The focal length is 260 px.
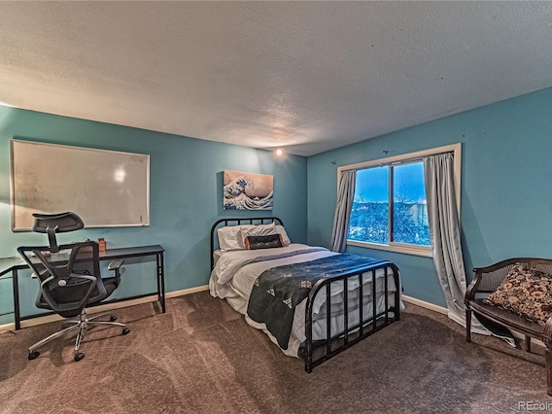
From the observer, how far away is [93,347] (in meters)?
2.40

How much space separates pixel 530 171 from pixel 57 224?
174 inches

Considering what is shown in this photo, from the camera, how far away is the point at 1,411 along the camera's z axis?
1695mm

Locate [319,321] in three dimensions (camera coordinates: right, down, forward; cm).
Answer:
(38, 102, 233)

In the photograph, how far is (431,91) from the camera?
2.52 meters

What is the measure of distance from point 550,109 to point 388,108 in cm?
138

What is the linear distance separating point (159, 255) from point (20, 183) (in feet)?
5.42

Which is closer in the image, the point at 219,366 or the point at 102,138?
the point at 219,366

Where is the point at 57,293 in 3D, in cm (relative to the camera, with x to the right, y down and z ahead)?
(-192, 76, 224)

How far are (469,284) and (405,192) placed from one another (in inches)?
55.7

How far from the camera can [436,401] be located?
1.83 meters

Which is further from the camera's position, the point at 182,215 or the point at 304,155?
the point at 304,155

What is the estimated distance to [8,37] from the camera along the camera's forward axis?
5.49ft

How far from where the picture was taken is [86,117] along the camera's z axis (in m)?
3.04

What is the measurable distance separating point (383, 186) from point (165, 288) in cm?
354

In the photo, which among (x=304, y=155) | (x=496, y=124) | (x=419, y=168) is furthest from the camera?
(x=304, y=155)

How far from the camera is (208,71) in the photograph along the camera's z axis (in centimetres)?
209

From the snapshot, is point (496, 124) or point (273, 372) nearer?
point (273, 372)

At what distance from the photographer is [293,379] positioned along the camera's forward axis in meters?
2.02

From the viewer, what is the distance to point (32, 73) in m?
2.09

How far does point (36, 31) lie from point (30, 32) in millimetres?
45

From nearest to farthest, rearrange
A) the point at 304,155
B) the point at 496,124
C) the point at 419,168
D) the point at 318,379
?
the point at 318,379 → the point at 496,124 → the point at 419,168 → the point at 304,155

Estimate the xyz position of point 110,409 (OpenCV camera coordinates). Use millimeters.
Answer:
(-1121, 1367, 1728)
